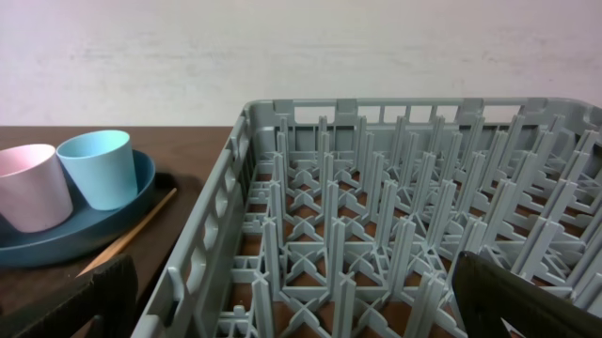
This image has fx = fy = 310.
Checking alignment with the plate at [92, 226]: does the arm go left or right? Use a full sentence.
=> To bring the tool in line with the plate at [92, 226], nudge it left.
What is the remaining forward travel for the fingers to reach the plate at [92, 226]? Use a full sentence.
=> Ignoring sideways offset, the plate at [92, 226] is ahead of the fingertips along the approach axis by 17.7 centimetres.
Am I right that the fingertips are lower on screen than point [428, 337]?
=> No.
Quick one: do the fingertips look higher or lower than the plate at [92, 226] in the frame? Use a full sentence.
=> In the frame, the fingertips appear lower than the plate at [92, 226].
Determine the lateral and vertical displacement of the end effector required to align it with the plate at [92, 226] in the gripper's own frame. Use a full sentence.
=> In gripper coordinates, pointing the fingers straight at the plate at [92, 226] calls for a shift of 20.7 centimetres to the left and 10.8 centimetres down.
